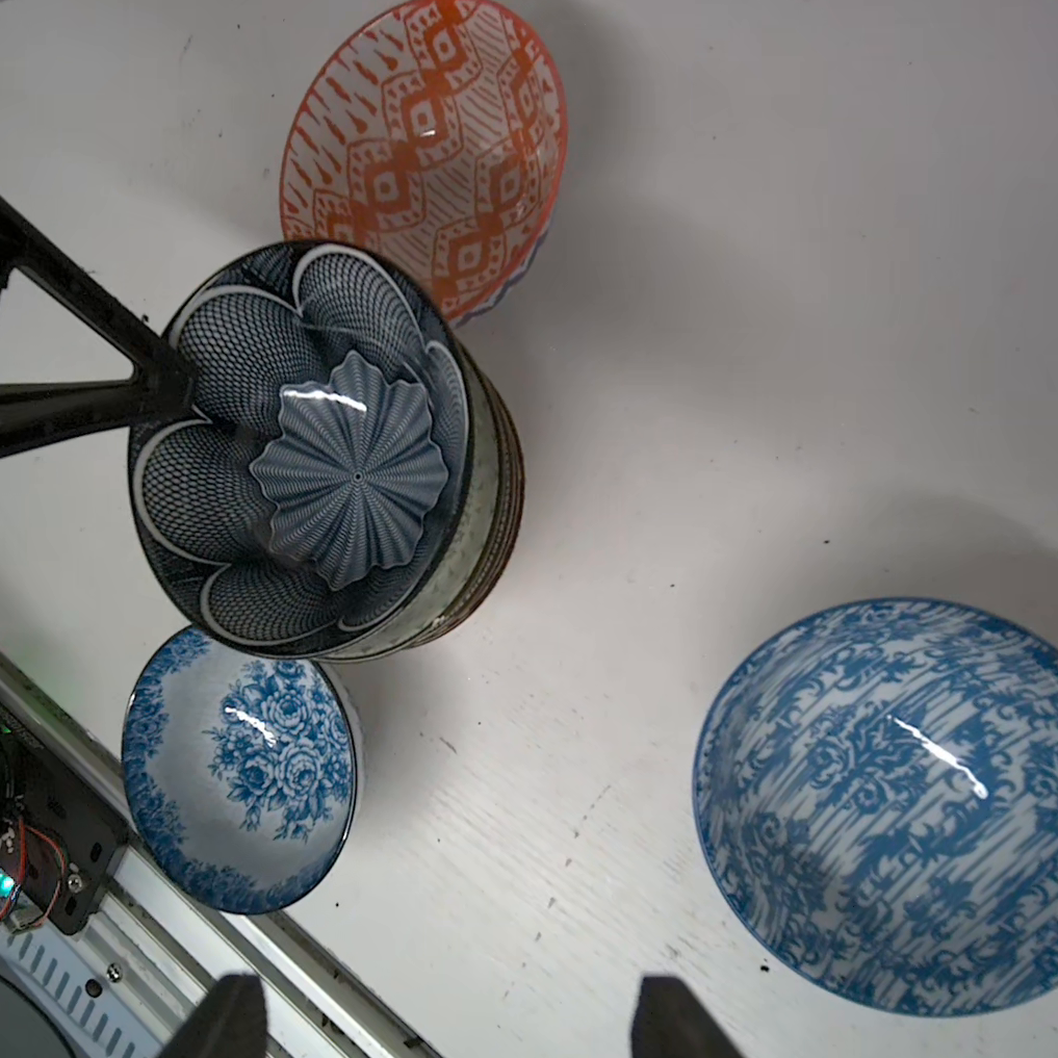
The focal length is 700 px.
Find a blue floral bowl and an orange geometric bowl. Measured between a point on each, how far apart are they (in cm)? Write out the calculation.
Blue floral bowl: at (320, 504), depth ≈ 24.6 cm
Orange geometric bowl: at (424, 153), depth ≈ 30.7 cm
Difference in the image plane ≈ 15.7 cm
Depth difference = 30.7 - 24.6 = 6.1 cm
Total distance = √(difference in the image plane² + depth difference²) = √(15.7² + 6.1²) = 16.8 cm
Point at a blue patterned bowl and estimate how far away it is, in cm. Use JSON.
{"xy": [918, 777], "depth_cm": 24.7}
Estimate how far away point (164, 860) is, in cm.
30.7
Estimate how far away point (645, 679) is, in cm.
28.9
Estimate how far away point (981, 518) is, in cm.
24.9
